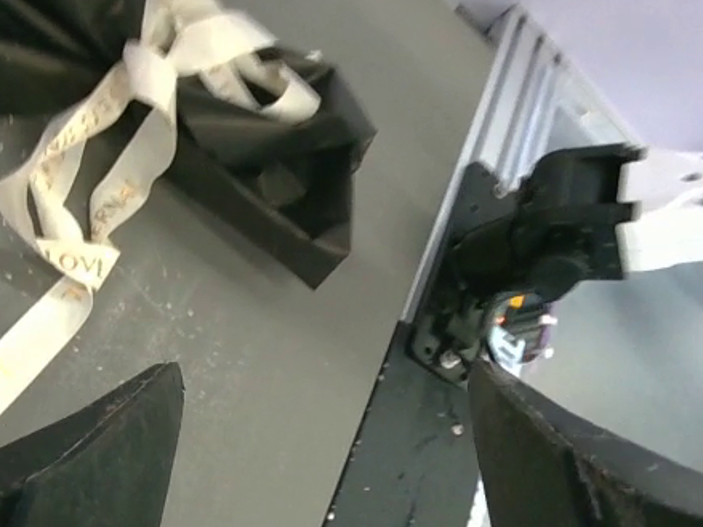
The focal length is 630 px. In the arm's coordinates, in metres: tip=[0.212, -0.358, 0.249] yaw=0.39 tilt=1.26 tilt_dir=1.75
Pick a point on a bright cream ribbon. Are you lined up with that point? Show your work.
Bright cream ribbon: at (191, 39)
Going straight down, the gripper lands at: (94, 449)
Gap right in the picture: about 0.011 m
Gap up in the picture: about 0.216 m
Picture right, in the arm's axes = (cos(yaw), sin(yaw)) = (cos(0.39), sin(0.39)) = (0.925, 0.380)
Picture up, in the arm's axes = (-sin(yaw), cos(yaw)) = (-0.380, 0.925)
Move = gap right * picture right + gap up * picture up = 0.011 * (0.925, 0.380) + 0.216 * (-0.380, 0.925) = (-0.072, 0.204) m
Goal = tip + move = (0.212, -0.358) + (-0.072, 0.204) = (0.140, -0.154) m
Length of the move = sqrt((-0.072)^2 + 0.204^2) = 0.216 m
Lined up (within 0.02 m)? 0.216 >= 0.02, so no
